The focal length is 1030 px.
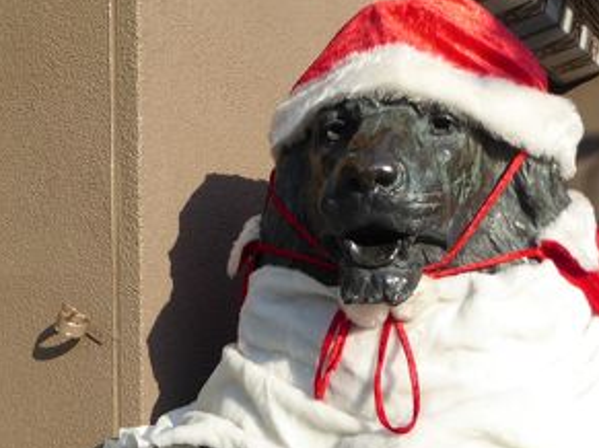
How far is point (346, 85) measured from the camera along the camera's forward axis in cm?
235

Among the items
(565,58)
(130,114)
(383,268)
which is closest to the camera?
(383,268)

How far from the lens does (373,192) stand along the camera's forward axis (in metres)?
2.10

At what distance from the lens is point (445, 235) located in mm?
2311

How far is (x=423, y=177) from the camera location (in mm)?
2210

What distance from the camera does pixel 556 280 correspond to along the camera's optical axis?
246cm

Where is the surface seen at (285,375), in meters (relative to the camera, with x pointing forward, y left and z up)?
(2.45, 0.03, -0.36)

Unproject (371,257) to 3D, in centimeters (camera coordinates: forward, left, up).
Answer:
(217, -15, -7)

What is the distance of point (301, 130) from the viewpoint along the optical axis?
8.13ft

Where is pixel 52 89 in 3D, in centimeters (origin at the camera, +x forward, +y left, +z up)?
(303, 73, 39)

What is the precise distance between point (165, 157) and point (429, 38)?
2.88 feet

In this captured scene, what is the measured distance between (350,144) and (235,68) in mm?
1179

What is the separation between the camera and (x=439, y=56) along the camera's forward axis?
2409mm

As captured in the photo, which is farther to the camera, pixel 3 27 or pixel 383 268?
pixel 3 27

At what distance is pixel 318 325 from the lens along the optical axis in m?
2.45

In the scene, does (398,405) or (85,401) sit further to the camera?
(85,401)

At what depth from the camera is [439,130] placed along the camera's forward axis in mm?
2352

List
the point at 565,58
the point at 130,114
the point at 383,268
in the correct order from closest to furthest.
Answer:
the point at 383,268, the point at 130,114, the point at 565,58

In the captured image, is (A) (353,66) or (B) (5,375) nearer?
(A) (353,66)

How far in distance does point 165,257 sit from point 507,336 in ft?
3.55

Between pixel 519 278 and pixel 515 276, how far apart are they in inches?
0.4

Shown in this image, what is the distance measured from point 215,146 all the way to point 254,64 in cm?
36

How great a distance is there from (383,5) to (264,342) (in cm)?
88
